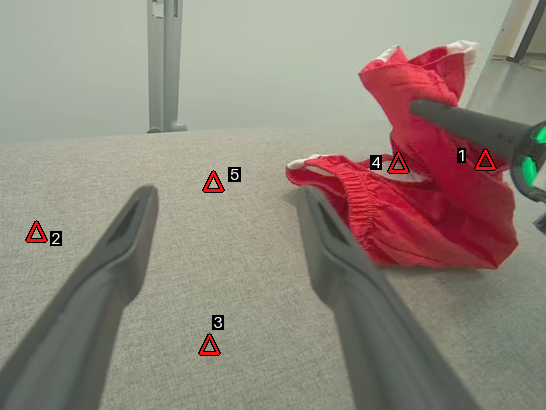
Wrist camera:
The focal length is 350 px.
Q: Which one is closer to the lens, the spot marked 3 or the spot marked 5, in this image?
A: spot marked 3
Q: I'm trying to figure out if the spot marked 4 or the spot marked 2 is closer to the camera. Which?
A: spot marked 2
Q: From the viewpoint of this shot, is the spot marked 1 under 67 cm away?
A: yes
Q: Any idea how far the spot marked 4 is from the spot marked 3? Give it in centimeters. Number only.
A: 21.6
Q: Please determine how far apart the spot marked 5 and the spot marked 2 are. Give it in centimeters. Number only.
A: 16.4
